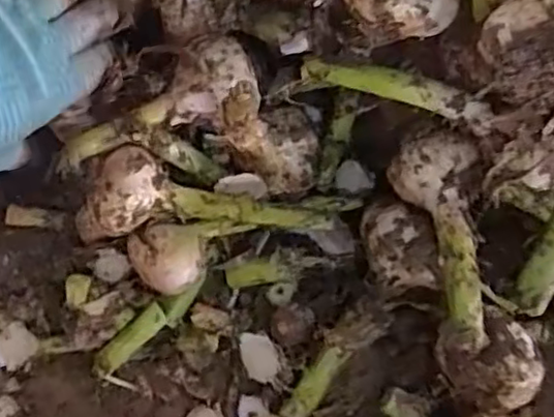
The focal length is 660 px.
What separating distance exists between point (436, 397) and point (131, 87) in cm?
24.7

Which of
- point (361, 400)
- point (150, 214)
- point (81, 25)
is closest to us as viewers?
point (81, 25)

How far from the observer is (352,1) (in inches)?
12.83

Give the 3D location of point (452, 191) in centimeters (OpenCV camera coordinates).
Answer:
(9.0, -0.9, 36.3)

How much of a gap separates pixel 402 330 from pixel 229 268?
0.109 meters

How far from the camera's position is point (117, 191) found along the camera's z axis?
342mm

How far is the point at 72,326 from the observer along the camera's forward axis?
0.378 m

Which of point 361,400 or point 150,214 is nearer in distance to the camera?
point 150,214

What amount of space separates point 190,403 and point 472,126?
0.706 feet

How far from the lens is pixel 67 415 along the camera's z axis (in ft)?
1.256

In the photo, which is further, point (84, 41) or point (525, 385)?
point (525, 385)

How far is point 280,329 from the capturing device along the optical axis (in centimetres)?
39.9

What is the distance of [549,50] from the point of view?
0.935ft

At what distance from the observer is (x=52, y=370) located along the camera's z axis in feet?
1.255

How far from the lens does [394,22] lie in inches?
12.64

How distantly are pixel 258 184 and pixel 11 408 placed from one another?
195 mm

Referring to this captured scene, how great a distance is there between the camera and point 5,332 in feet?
1.230

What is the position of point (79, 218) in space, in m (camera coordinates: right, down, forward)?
(-0.118, 0.007, 0.385)

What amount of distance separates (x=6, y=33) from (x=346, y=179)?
8.90 inches

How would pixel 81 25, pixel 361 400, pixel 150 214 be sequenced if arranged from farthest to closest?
pixel 361 400 → pixel 150 214 → pixel 81 25

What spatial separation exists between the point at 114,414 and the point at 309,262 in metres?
0.143

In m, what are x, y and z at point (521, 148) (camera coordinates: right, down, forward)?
(0.115, -0.029, 0.334)
